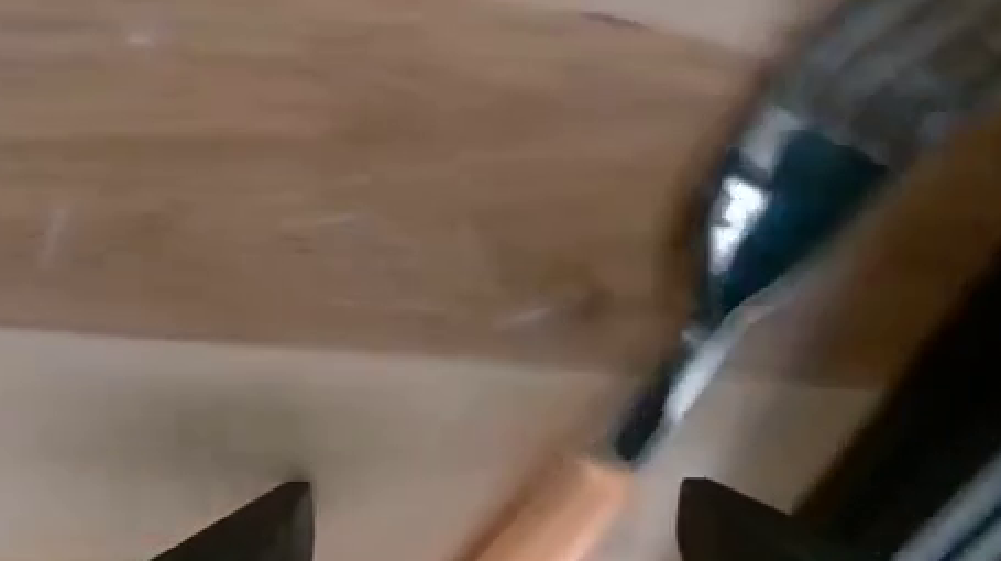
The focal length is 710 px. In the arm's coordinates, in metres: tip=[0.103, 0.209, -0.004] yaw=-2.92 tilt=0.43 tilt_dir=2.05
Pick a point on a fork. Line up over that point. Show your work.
Fork: pixel (610, 496)
Where the gripper would land: (496, 469)
Gap right in the image ≈ 0.018 m
Gap up in the image ≈ -0.005 m
Image right, in the arm's axes = (cos(yaw), sin(yaw)) = (cos(-2.92), sin(-2.92)) = (-0.976, -0.220)
Image up, in the arm's axes = (-sin(yaw), cos(yaw)) = (0.220, -0.976)
Move = gap right * image right + gap up * image up = 0.018 * (-0.976, -0.220) + (-0.005) * (0.220, -0.976) = (-0.019, 0.001) m
Goal = tip + move = (0.103, 0.209) + (-0.019, 0.001) = (0.084, 0.210) m
Distance to move = sqrt((-0.019)^2 + 0.001^2) = 0.019 m
Already lined up (within 0.02 m)? 0.019 < 0.02, so yes
